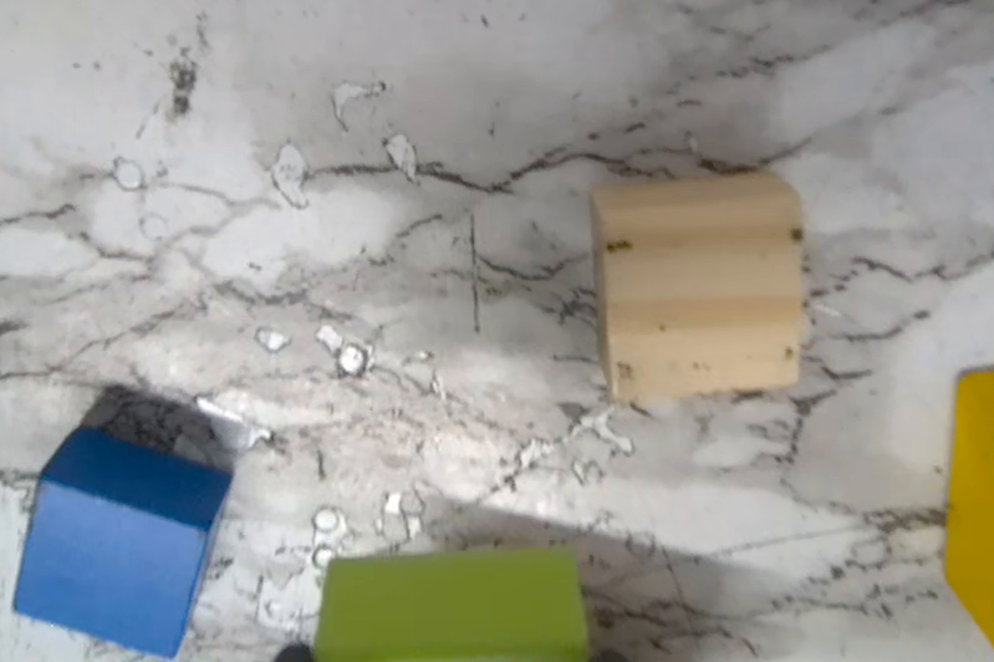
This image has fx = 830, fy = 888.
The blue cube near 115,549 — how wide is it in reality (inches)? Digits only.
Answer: 1.2
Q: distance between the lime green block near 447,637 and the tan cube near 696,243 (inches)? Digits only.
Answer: 2.5
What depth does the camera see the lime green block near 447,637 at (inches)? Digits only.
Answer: 3.6
